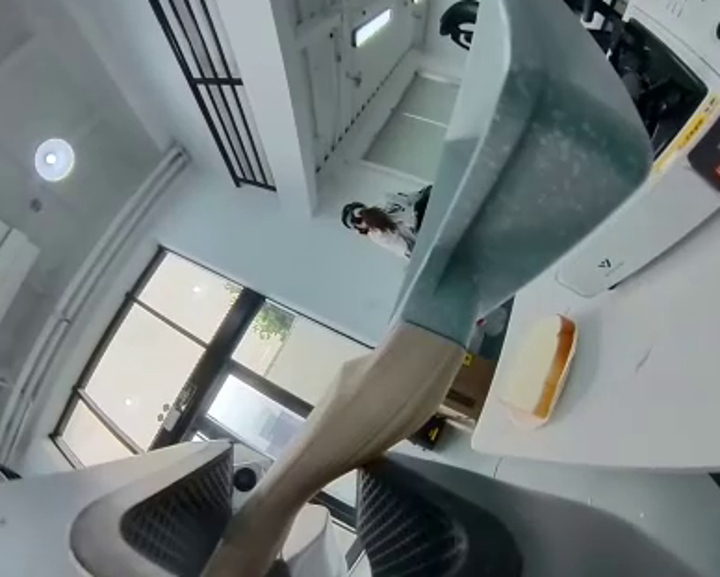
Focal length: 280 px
distance from camera to point column 149, row 403? (in metres)
Looks like 2.67 metres.
So is point column 279, row 420 further from the camera than 6 metres, would you say? True or false?
false
Which one is closer up, point column 372, row 188 or point column 529, row 320?
Pretty sure it's point column 529, row 320.
checking depth order, point column 424, row 171 or point column 138, row 95 nearer the camera?
It looks like point column 138, row 95 is nearer.
What's the distance from my viewpoint to point column 238, row 156? (in metres)
Roughly 3.14 metres from the viewpoint.
How far off is point column 424, row 171 from point column 279, row 420? (in metres)
Just about 3.83 metres.
Determine the distance from point column 149, row 403 to point column 529, row 320. (in metres)
They're about 3.88 metres apart.
